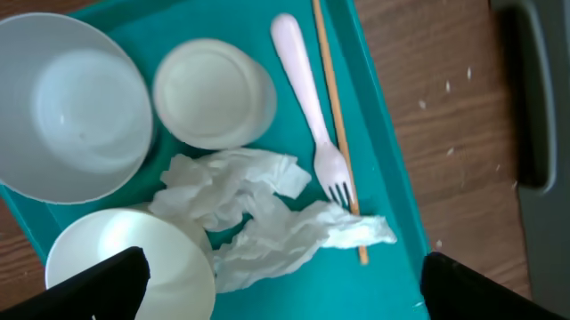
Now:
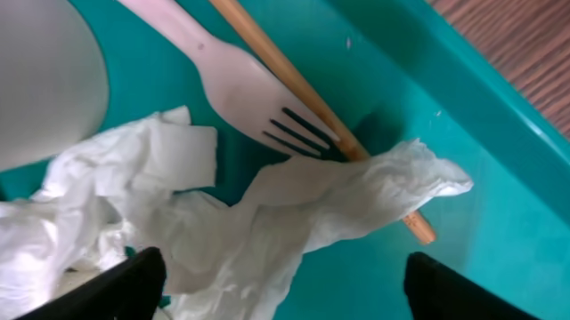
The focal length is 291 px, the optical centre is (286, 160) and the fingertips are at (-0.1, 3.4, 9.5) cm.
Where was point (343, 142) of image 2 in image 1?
[354, 205]
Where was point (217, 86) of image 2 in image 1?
[323, 161]
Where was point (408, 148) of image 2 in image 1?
[379, 219]
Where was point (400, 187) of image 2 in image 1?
[370, 233]
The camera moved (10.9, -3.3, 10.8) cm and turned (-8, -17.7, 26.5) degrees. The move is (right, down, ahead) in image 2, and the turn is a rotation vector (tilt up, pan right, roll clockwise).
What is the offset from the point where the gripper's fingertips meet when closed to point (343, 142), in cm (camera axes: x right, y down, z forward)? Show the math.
Match in image 1: (354, 205)
Lens distortion: small
Without the rotation = (354, 205) rotated by (8, 17.7, -26.5) degrees = (462, 106)
Disparity in x = 462 - 343 = 119 px
Pixels from centre = 462 - 286 = 176 px
Depth = (focal length · move right - pixels from centre · move ahead) / disparity = (291 · 10.9 - 176 · 10.8) / 119 = (3171.9 - 1900.8) / 119 = 1271.1 / 119 = 10.7 cm
Right of the camera = (x - centre x) · depth / focal length = (343 - 286) · 10.7 / 291 = 2.1 cm
Down from the camera = (y - centre y) · depth / focal length = (142 - 160) · 10.7 / 291 = -0.7 cm
From the fingertips = (right, down, depth) - fingertips = (2.1, -0.7, 10.7) - (-0.1, 3.4, 9.5) = (2.2, -4.1, 1.2) cm
Between the fingers? no
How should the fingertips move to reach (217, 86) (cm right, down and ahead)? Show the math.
Match in image 1: (323, 161)
Lens distortion: small
Without the rotation = (323, 161) rotated by (8, 17.7, -26.5) degrees = (405, 79)
Disparity in x = 405 - 217 = 188 px
Pixels from centre = 405 - 286 = 119 px
Depth = (focal length · move right - pixels from centre · move ahead) / disparity = (291 · 10.9 - 119 · 10.8) / 188 = (3171.9 - 1285.2) / 188 = 1886.7 / 188 = 10.0 cm
Right of the camera = (x - centre x) · depth / focal length = (217 - 286) · 10.0 / 291 = -2.4 cm
Down from the camera = (y - centre y) · depth / focal length = (86 - 160) · 10.0 / 291 = -2.5 cm
From the fingertips = (right, down, depth) - fingertips = (-2.4, -2.5, 10.0) - (-0.1, 3.4, 9.5) = (-2.3, -5.9, 0.5) cm
Between the fingers? no
